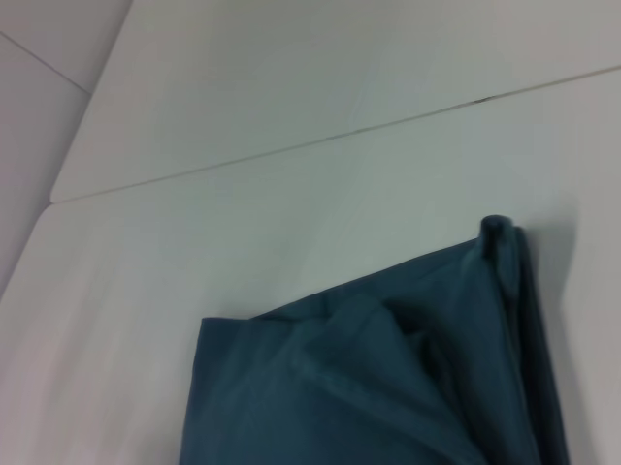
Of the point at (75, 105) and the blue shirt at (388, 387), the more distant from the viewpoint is the point at (75, 105).
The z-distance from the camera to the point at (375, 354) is 15 inches.
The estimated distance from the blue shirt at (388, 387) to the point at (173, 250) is 13 inches.
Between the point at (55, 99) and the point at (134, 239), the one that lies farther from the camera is the point at (55, 99).
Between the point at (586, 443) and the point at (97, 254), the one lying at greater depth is the point at (97, 254).
